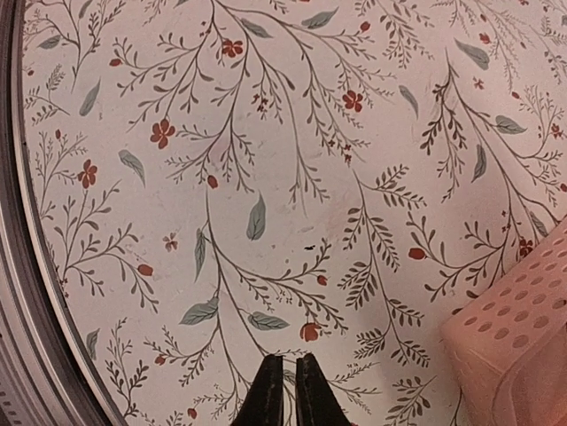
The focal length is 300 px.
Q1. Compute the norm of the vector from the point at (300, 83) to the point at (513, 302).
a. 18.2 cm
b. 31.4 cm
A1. a

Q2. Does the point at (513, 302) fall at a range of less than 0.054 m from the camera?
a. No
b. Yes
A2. a

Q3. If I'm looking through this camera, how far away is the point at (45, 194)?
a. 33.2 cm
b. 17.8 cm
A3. b

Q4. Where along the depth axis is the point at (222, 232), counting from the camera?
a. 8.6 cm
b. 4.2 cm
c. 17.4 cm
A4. c

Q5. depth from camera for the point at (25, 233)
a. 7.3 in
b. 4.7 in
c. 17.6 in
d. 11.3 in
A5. a

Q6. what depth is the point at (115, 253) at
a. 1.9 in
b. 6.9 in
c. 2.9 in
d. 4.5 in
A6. b

